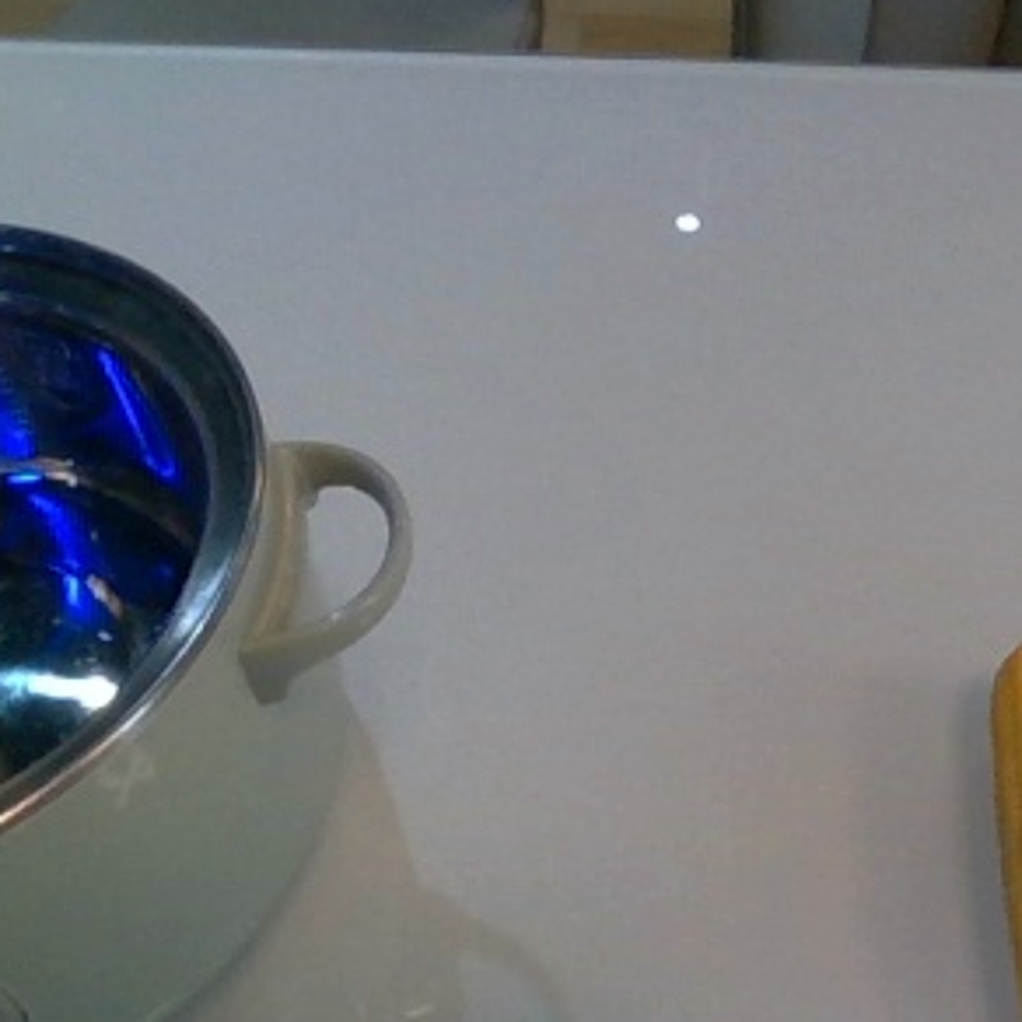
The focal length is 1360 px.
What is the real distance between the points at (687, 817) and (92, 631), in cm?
20.7
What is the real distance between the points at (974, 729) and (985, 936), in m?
0.070
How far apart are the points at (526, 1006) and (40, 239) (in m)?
0.281
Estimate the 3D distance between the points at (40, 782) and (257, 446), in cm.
11.1
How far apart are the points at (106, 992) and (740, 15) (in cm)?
97.7
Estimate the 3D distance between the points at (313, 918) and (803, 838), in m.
0.168
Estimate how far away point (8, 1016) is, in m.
0.336
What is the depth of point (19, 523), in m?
0.432
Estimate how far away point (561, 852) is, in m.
0.458
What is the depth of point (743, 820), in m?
0.484
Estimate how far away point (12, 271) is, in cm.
42.0
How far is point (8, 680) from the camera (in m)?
0.430
